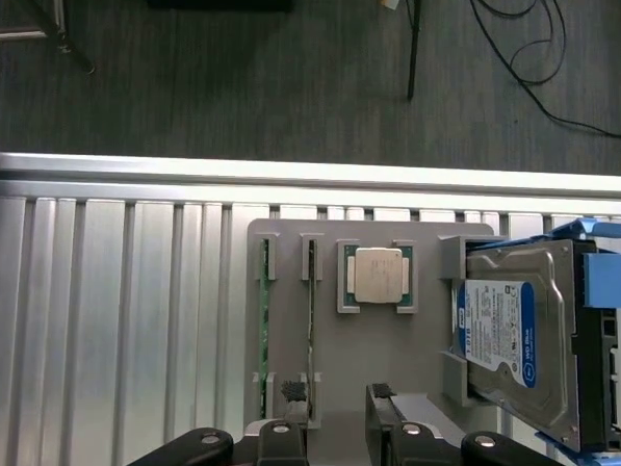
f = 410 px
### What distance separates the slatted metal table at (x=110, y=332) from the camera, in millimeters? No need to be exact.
329 millimetres.

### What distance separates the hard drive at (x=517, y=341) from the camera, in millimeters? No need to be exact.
235 millimetres.

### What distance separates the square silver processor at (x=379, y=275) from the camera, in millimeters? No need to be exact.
323 millimetres.

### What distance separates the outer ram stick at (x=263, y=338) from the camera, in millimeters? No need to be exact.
313 millimetres.

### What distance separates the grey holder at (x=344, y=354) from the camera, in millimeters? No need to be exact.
327 millimetres.

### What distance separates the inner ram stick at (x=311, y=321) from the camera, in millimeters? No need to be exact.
319 millimetres.

